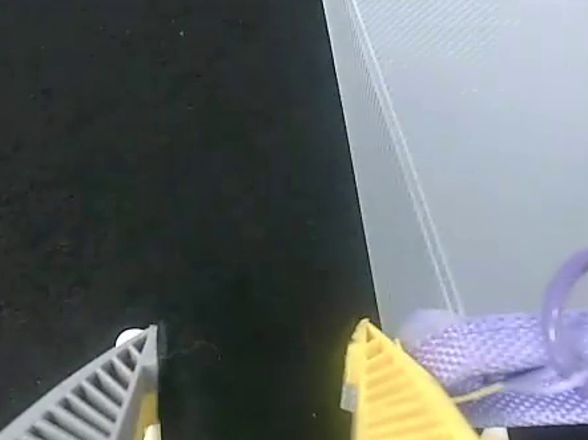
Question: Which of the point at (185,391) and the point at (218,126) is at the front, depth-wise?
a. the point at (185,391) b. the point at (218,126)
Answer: a.

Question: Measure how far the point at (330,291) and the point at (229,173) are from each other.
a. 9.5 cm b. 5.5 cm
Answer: b.

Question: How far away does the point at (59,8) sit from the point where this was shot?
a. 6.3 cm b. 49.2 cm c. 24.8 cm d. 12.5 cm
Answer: c.

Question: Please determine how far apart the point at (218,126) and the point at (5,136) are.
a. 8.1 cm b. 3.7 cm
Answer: a.

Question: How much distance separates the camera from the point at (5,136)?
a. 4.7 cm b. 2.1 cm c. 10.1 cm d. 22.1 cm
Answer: d.

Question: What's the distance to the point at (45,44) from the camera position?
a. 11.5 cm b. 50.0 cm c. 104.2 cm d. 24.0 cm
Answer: d.

